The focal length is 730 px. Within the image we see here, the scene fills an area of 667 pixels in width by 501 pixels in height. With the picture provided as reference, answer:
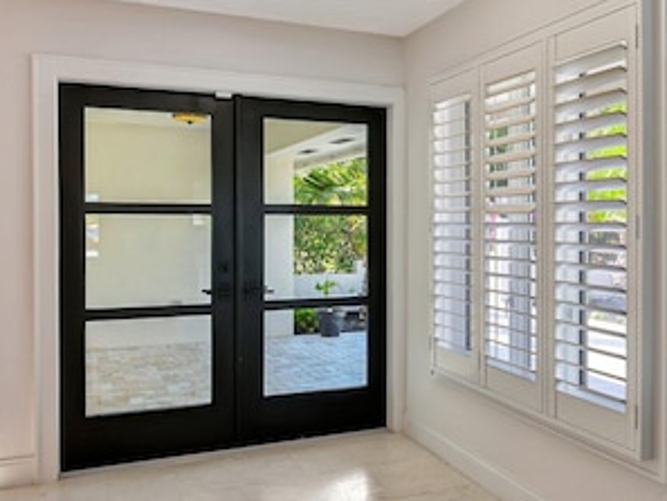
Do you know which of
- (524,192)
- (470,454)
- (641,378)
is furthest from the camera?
(470,454)

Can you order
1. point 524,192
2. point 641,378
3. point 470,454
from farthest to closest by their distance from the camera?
point 470,454
point 524,192
point 641,378

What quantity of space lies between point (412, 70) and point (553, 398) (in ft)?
7.07

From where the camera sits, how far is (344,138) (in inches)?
171

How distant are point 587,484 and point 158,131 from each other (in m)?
2.75

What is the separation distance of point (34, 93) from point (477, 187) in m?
2.17

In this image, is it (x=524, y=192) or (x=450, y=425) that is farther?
(x=450, y=425)

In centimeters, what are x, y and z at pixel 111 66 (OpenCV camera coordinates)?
(-110, -93, 376)

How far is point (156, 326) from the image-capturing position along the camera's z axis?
158 inches

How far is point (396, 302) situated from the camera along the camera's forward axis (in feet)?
14.3

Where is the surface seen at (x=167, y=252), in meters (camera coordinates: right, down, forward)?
(-0.88, 0.01, 4.03)

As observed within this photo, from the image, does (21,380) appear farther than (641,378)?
Yes

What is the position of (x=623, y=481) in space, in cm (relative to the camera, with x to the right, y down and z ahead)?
(104, 83, 254)

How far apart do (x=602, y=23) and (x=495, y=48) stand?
2.65 feet

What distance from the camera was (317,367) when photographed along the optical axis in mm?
4340

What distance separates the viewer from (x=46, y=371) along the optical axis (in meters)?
3.71

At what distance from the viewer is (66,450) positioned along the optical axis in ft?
12.8

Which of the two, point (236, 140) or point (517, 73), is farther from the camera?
point (236, 140)

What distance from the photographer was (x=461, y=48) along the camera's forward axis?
3609mm

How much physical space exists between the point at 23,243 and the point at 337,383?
1.86m

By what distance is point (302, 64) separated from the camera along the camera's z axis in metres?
4.10

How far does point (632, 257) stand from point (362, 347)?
2281mm

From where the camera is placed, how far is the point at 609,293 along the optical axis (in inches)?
99.6
